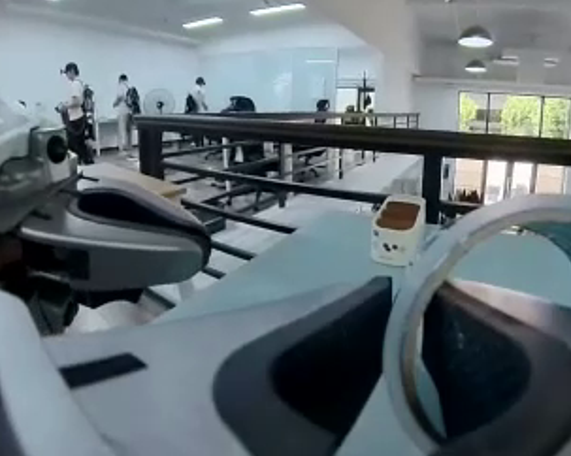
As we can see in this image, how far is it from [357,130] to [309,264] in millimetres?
456

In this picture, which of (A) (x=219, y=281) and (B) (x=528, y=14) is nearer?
(A) (x=219, y=281)

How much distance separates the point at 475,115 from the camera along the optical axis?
176.58 inches

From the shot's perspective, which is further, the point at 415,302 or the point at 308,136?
the point at 308,136

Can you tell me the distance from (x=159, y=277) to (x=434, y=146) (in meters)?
0.763

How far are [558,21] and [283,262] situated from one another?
20.313ft

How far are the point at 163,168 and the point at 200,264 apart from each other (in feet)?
4.945

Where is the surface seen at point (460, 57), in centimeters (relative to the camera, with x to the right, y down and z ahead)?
(335.1, -334.0, 421.4)

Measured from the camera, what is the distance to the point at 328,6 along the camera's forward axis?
2.363 meters

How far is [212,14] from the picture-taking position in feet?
15.514

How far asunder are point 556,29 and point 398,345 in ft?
20.975

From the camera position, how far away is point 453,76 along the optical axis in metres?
4.557

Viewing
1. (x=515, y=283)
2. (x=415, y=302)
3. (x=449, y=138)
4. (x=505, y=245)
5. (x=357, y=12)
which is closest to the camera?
(x=415, y=302)

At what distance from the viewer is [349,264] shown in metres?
0.609

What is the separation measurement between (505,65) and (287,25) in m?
4.460

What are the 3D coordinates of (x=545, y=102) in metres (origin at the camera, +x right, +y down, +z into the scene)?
(5.076, -2.246, 3.664)

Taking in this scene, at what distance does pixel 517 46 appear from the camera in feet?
11.126

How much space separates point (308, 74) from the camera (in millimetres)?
4368

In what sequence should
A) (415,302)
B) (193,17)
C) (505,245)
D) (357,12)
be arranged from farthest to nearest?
(193,17), (357,12), (505,245), (415,302)

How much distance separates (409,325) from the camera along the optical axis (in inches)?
3.30

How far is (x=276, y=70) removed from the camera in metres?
4.584

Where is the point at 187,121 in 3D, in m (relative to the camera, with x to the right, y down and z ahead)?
(-0.468, -0.451, 1.305)

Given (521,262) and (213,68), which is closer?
(521,262)
